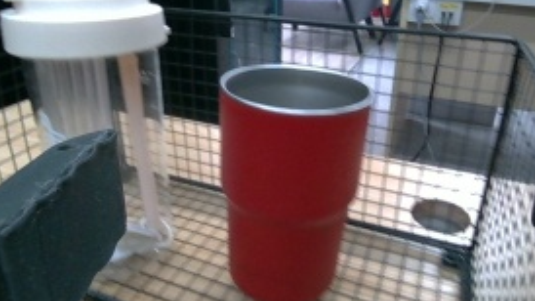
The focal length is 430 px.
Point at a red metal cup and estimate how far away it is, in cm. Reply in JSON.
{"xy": [293, 176], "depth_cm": 21.1}
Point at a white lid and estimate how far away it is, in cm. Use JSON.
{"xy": [86, 30], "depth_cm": 21.1}
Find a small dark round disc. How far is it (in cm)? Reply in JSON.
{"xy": [440, 215], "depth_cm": 36.3}
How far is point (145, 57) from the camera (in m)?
0.243
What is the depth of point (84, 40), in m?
0.212
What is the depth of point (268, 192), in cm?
21.7
